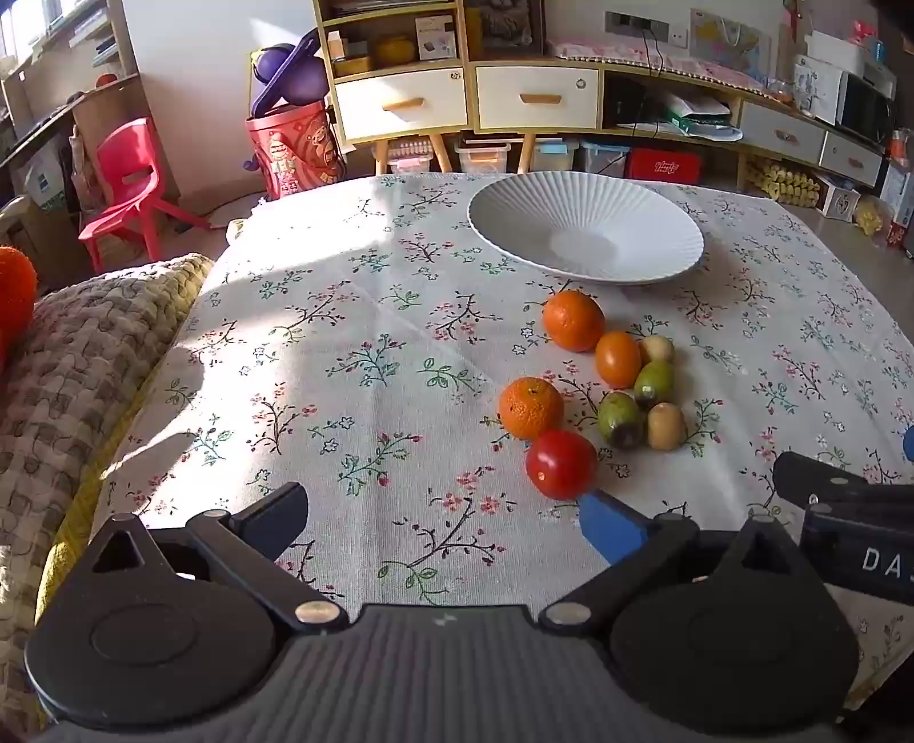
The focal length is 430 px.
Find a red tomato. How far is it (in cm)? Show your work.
Location: (560, 458)
Edge pixels: (554, 499), (567, 431)
Size in the image = sqrt((567 - 554)^2 + (499 - 431)^2) = 69 px
True size: about 3.4 cm
Distance from the camera = focal length * true size / size in the image = 430 * 3.4 / 69 = 21.2 cm
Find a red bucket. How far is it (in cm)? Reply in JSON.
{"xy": [296, 153], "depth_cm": 107.4}
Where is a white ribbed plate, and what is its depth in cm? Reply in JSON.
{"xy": [576, 225], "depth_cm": 38.1}
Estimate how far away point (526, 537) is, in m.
0.200
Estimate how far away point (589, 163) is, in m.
1.197
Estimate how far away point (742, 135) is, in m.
0.957
